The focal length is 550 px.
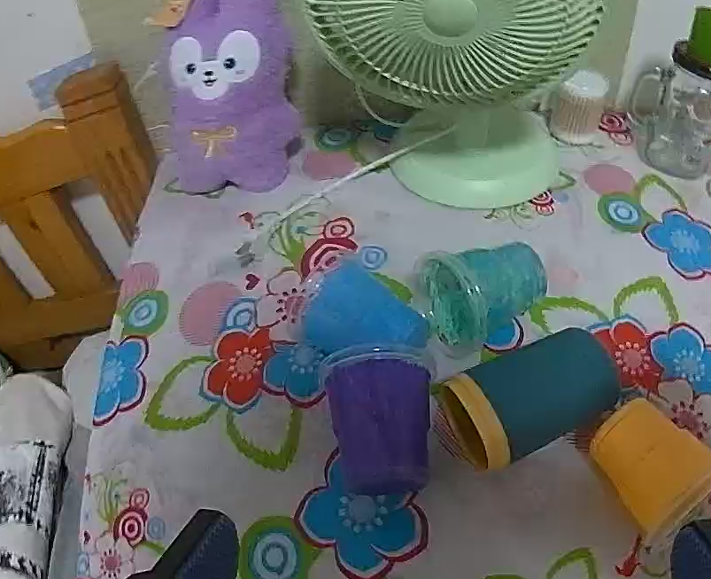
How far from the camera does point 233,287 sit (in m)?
0.47

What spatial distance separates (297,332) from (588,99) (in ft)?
1.24

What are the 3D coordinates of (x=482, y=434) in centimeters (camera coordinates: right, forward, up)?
(7.3, 30.3, -8.4)

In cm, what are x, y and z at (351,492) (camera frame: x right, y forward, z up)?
(-0.5, 34.2, -13.3)

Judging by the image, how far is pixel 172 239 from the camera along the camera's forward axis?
1.726ft

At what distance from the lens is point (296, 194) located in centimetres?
54.3

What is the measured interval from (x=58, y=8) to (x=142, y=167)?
0.22 m

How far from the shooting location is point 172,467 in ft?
1.21

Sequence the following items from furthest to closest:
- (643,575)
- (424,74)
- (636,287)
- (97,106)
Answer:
(97,106), (636,287), (424,74), (643,575)

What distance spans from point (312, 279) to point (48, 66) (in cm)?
44.1

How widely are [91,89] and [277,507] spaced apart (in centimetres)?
45.1

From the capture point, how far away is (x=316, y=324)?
37.0 cm

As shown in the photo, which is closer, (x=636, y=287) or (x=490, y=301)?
(x=490, y=301)

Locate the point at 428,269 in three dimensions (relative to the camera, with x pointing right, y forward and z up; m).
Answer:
(0.053, 0.397, 0.014)

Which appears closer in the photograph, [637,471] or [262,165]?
[637,471]

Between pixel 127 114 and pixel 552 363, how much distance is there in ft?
1.64

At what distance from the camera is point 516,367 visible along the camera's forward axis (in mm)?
328

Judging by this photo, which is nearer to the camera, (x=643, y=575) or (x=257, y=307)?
(x=643, y=575)

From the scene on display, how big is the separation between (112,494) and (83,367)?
34.9 cm

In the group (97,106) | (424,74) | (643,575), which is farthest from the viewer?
(97,106)

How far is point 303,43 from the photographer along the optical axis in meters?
0.54

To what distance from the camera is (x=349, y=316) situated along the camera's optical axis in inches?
14.35

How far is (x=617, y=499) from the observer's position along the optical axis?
310mm
